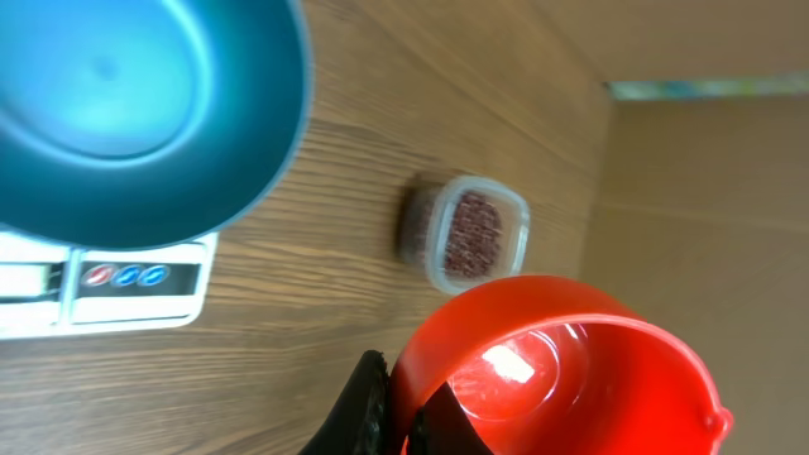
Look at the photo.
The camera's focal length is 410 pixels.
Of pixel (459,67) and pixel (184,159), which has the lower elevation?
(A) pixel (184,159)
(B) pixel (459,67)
(B) pixel (459,67)
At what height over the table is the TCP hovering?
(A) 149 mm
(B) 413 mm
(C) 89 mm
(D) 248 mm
(D) 248 mm
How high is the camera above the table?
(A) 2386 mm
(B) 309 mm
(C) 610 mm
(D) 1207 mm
(B) 309 mm
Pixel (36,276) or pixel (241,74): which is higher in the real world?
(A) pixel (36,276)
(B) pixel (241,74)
(B) pixel (241,74)
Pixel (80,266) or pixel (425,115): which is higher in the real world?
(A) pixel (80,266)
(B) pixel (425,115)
(A) pixel (80,266)
